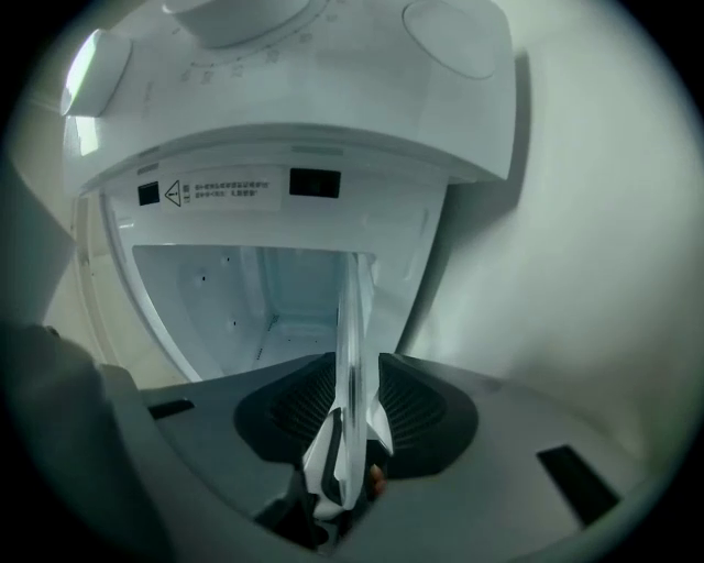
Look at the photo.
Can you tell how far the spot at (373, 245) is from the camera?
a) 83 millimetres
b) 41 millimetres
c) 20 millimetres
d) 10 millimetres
a) 83 millimetres
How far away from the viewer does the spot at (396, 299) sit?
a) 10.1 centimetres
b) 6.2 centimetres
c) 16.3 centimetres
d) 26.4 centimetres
a) 10.1 centimetres
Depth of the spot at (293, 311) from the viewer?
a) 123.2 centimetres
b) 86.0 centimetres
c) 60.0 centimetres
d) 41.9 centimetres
d) 41.9 centimetres
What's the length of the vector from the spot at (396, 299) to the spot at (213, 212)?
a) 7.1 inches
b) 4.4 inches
b) 4.4 inches
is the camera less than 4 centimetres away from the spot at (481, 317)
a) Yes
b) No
b) No
